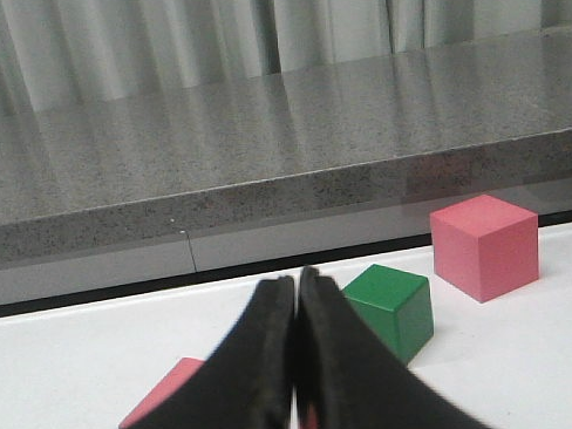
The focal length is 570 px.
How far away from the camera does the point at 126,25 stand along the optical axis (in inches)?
42.92

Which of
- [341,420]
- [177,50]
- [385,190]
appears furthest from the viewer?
[177,50]

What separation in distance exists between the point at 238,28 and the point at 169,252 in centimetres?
64.8

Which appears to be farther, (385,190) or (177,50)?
(177,50)

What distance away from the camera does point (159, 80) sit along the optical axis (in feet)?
3.752

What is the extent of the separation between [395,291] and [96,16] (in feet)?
2.866

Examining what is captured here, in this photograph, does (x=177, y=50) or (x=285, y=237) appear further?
(x=177, y=50)

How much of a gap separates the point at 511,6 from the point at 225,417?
119.0 cm

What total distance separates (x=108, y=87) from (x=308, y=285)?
1085 millimetres

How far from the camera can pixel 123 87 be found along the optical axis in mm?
1110

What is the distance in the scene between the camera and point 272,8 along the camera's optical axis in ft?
3.521

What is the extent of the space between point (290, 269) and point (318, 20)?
0.674 m

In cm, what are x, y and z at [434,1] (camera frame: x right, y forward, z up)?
(27.9, 106.0, 40.0)

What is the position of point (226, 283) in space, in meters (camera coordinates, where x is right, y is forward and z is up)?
(-0.058, 0.567, -0.067)

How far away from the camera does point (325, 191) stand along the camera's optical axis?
1.763 feet

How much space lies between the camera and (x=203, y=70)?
1110mm

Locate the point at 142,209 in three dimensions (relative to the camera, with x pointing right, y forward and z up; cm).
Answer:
(-13.4, 53.9, 0.5)

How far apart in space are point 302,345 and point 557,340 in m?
0.363

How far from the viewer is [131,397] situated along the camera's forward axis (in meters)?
0.437

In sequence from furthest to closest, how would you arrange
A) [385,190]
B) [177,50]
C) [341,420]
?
[177,50]
[385,190]
[341,420]

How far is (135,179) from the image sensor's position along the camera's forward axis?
60.1cm

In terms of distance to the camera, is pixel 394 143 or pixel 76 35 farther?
pixel 76 35

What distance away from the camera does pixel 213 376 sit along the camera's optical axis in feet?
0.266
